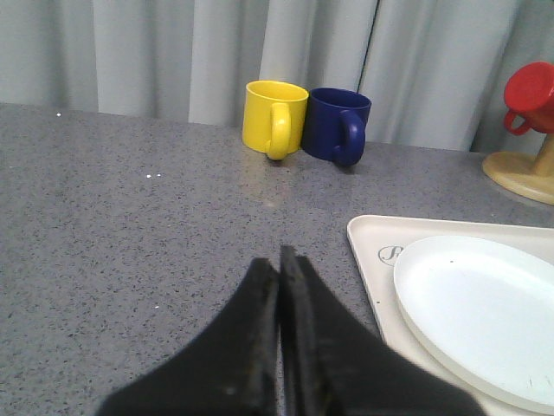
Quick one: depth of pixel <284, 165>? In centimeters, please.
It's 57.4 cm away.

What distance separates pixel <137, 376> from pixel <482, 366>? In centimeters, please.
It comes to 24.5 cm.

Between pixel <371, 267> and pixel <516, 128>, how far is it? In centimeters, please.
It's about 32.8 cm.

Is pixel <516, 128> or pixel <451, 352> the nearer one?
Pixel <451, 352> is closer to the camera.

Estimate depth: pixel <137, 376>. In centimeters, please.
27.4 cm, roughly.

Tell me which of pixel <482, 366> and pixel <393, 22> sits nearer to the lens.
I'd say pixel <482, 366>.

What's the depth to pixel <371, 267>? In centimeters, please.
Pixel <371, 267> sits about 40.1 cm away.

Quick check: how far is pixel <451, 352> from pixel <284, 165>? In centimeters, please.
Estimated: 32.0 cm.

